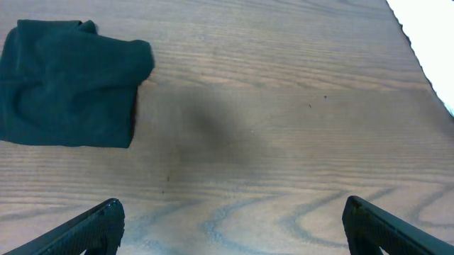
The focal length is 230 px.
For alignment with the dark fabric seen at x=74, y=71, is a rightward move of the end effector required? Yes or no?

no

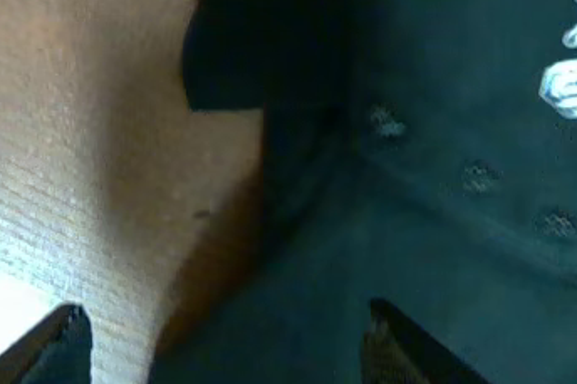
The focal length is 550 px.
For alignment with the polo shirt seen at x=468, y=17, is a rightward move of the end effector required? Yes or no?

yes

